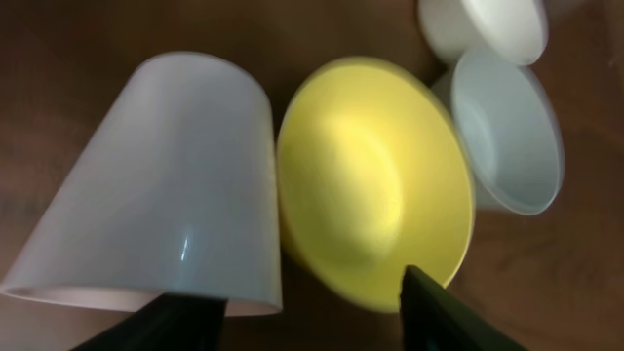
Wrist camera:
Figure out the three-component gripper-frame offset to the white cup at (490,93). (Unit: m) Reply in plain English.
0.145 m right, 0.025 m up and 0.187 m forward in the hand's frame.
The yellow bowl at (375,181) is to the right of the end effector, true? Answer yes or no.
yes
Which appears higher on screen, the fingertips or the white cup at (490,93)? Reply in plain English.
The white cup at (490,93) is higher in the image.
